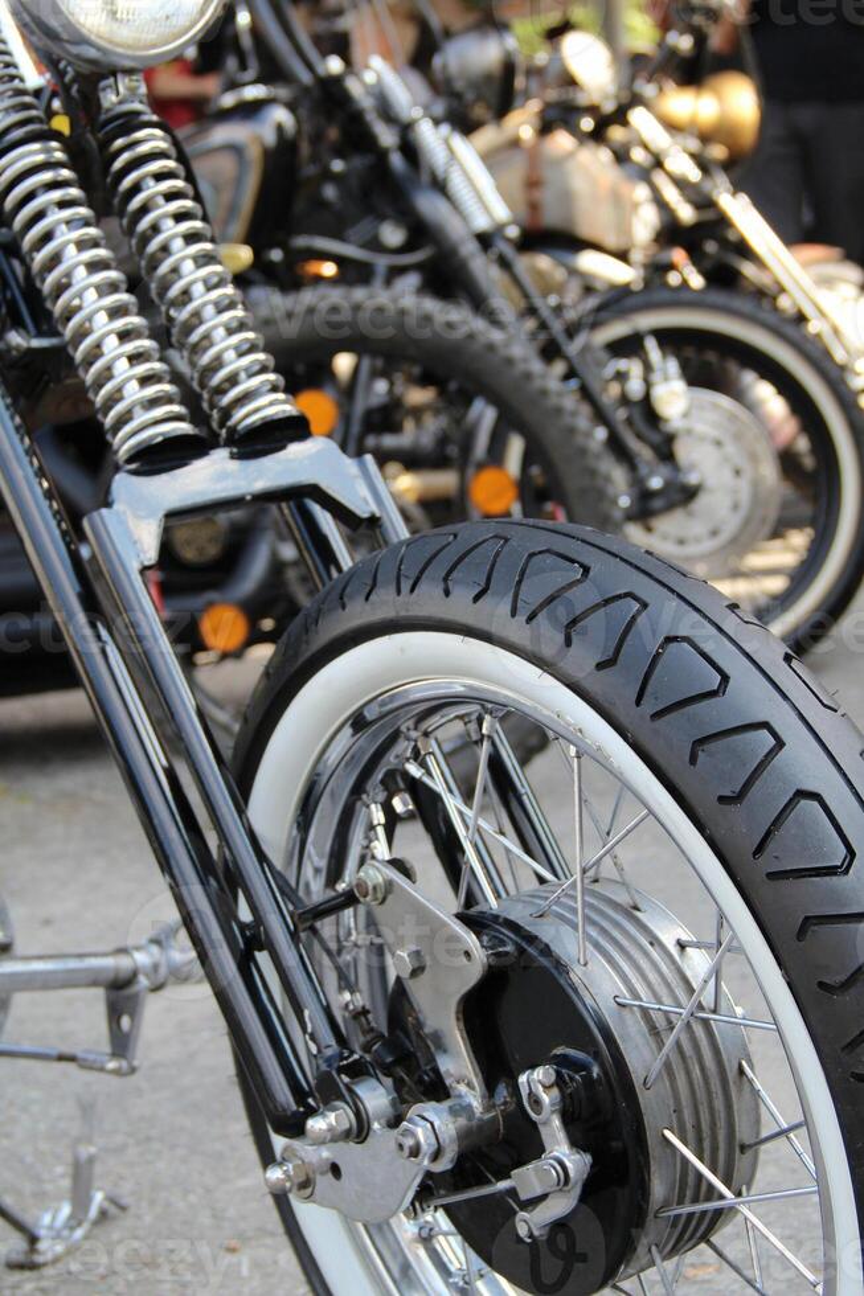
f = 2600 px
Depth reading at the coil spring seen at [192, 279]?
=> I'd estimate 1.68 m.
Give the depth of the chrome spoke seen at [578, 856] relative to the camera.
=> 1.54 m from the camera.
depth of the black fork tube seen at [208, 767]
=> Close to 1.59 m.
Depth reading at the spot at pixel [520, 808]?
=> 1.66 m.
